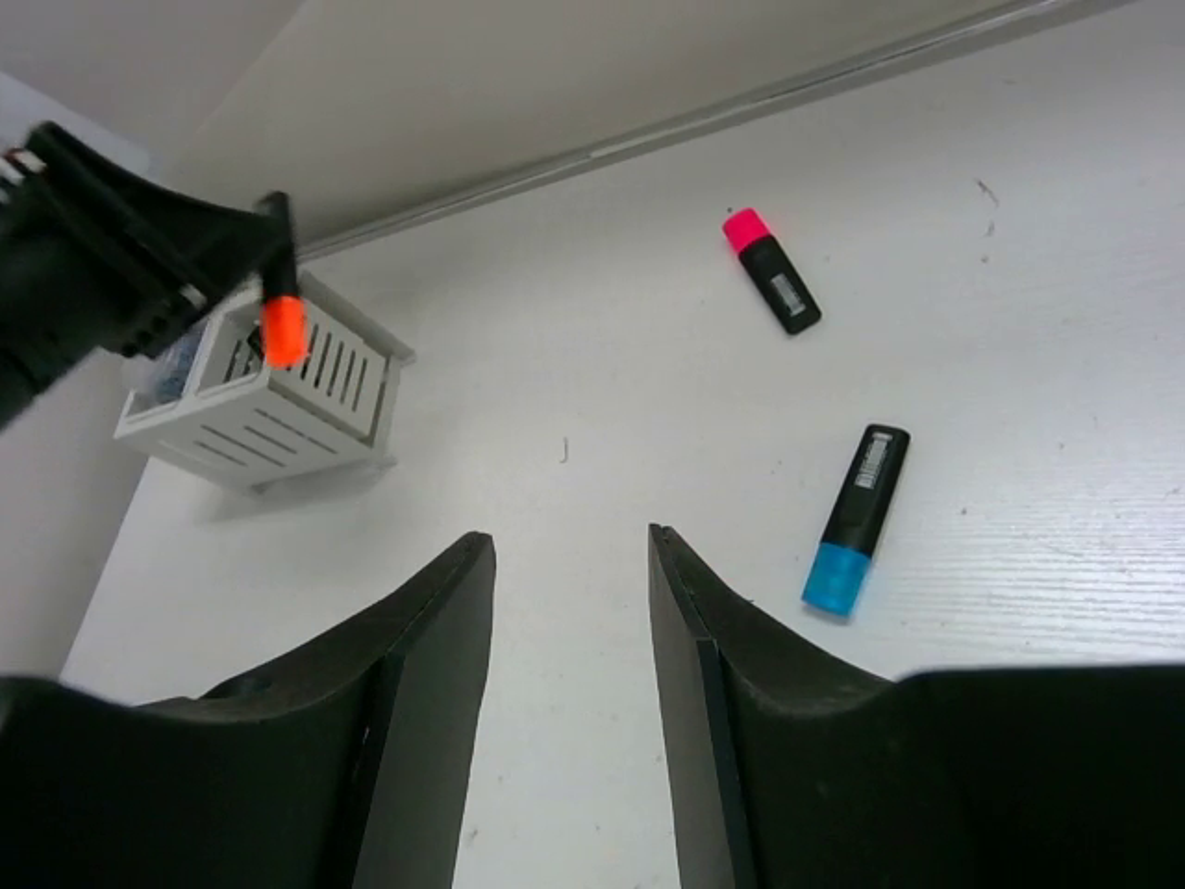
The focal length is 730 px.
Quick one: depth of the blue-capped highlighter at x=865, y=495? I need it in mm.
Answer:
381 mm
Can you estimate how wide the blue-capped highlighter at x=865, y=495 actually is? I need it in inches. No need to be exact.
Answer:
1 in
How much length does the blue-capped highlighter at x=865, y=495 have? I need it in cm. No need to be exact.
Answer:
11 cm
